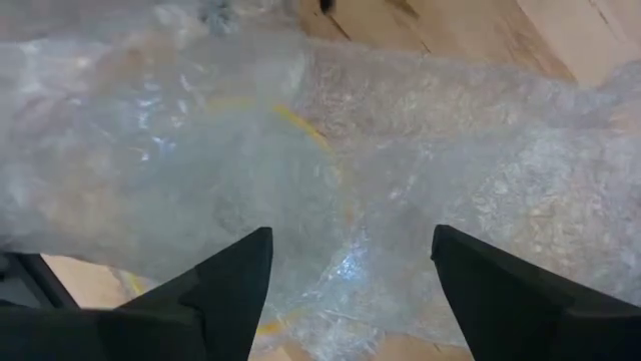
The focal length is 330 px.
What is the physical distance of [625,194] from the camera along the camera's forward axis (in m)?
0.193

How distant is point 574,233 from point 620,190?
0.037 meters

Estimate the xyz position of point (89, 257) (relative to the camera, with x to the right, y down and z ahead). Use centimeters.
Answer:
(-15.1, 4.9, 20.9)

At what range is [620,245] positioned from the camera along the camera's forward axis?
19.4 cm

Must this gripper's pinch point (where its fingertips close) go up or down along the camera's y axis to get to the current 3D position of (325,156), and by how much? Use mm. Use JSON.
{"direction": "up", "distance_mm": 34}

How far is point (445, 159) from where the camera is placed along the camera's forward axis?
0.204 meters

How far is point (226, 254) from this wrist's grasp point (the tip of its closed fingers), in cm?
4.4

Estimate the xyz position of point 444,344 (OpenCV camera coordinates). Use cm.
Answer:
(7.8, 10.3, 20.5)

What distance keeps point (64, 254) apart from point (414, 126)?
0.241 meters

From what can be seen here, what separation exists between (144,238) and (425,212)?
7.03 inches

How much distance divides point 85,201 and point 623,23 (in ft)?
1.174

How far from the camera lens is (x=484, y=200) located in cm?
20.3

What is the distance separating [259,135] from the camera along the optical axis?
20.7 cm

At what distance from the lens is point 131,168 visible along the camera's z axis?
8.04 inches

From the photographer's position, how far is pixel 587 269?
0.197 m

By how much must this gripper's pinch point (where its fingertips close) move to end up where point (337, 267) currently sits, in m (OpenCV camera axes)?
(-0.001, 0.035, 0.095)

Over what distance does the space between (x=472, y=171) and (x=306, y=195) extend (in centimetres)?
10.5

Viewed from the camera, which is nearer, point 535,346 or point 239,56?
point 535,346

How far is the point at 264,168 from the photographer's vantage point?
0.204 m

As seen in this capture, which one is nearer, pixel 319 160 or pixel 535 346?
pixel 535 346

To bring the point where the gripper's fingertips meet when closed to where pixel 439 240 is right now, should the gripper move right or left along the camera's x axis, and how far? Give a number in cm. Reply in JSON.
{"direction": "right", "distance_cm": 2.6}

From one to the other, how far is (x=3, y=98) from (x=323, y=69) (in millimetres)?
199

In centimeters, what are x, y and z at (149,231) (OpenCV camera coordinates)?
(-10.9, 3.1, 20.5)

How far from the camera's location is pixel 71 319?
34 mm
